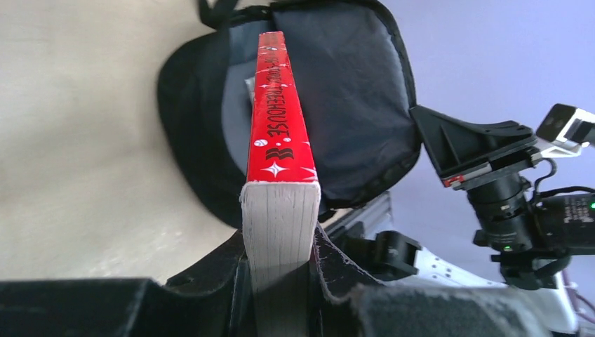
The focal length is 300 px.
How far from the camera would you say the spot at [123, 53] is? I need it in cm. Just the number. 29.7
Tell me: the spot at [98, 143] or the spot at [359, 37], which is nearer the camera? spot at [98, 143]
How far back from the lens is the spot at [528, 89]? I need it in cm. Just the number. 64.2
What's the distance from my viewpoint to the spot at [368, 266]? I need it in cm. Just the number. 56.2
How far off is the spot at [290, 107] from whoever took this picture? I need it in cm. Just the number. 11.8
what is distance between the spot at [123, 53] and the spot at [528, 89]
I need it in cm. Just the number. 75.1
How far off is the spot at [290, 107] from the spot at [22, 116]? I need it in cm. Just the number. 24.7
